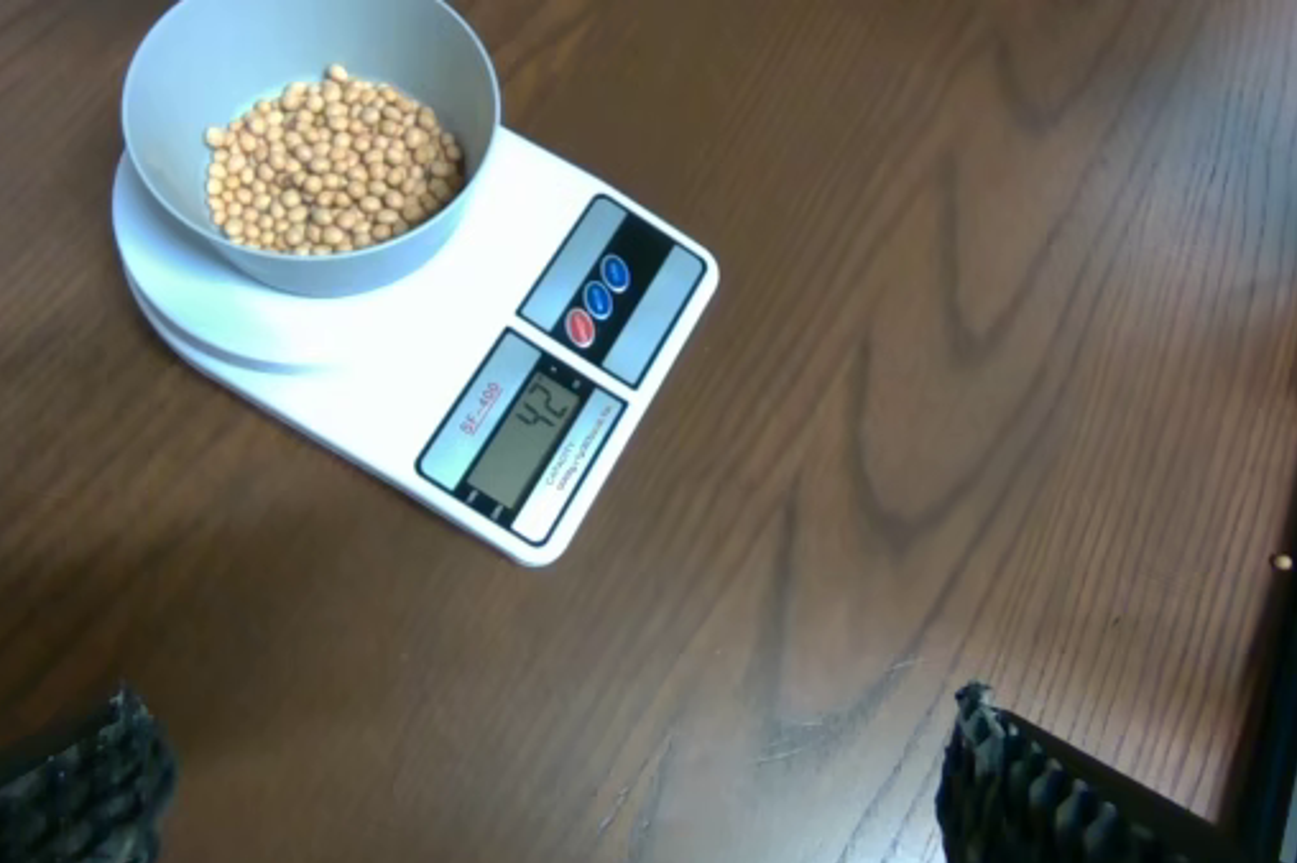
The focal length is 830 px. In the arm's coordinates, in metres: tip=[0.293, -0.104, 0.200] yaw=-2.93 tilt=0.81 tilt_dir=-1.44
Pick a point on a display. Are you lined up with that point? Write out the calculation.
Display: at (537, 422)
Spot straight below the gripper: (508, 761)
Gap right in the image ~ 0.006 m
Gap up in the image ~ 0.120 m
Image right, in the arm's axes = (cos(yaw), sin(yaw)) = (cos(-2.93), sin(-2.93)) = (-0.978, -0.210)
Image up, in the arm's axes = (-sin(yaw), cos(yaw)) = (0.210, -0.978)
Move = gap right * image right + gap up * image up = 0.006 * (-0.978, -0.210) + 0.120 * (0.210, -0.978) = (0.019, -0.119) m
Target = tip + move = (0.293, -0.104) + (0.019, -0.119) = (0.312, -0.223) m
Length of the move = sqrt(0.019**2 + (-0.119)**2) = 0.121 m
Lined up (within 0.02 m)? 0.121 >= 0.02, so no
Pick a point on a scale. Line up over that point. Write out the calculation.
Scale: at (473, 374)
Spot straight below the gripper: (508, 761)
Gap right in the image ~ -0.019 m
Gap up in the image ~ 0.137 m
Image right, in the arm's axes = (cos(yaw), sin(yaw)) = (cos(-2.93), sin(-2.93)) = (-0.978, -0.210)
Image up, in the arm's axes = (-sin(yaw), cos(yaw)) = (0.210, -0.978)
Move = gap right * image right + gap up * image up = -0.019 * (-0.978, -0.210) + 0.137 * (0.210, -0.978) = (0.047, -0.130) m
Target = tip + move = (0.293, -0.104) + (0.047, -0.130) = (0.340, -0.234) m
Length of the move = sqrt(0.047**2 + (-0.130)**2) = 0.138 m
Lined up before the move (within 0.02 m)? 0.138 >= 0.02, so no
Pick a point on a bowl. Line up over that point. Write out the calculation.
Bowl: at (231, 49)
Spot straight below the gripper: (508, 761)
Gap right in the image ~ -0.110 m
Gap up in the image ~ 0.237 m
Image right, in the arm's axes = (cos(yaw), sin(yaw)) = (cos(-2.93), sin(-2.93)) = (-0.978, -0.210)
Image up, in the arm's axes = (-sin(yaw), cos(yaw)) = (0.210, -0.978)
Move = gap right * image right + gap up * image up = -0.110 * (-0.978, -0.210) + 0.237 * (0.210, -0.978) = (0.157, -0.209) m
Target = tip + move = (0.293, -0.104) + (0.157, -0.209) = (0.450, -0.313) m
Length of the move = sqrt(0.157**2 + (-0.209)**2) = 0.261 m
Lined up before the move (within 0.02 m)? 0.261 >= 0.02, so no
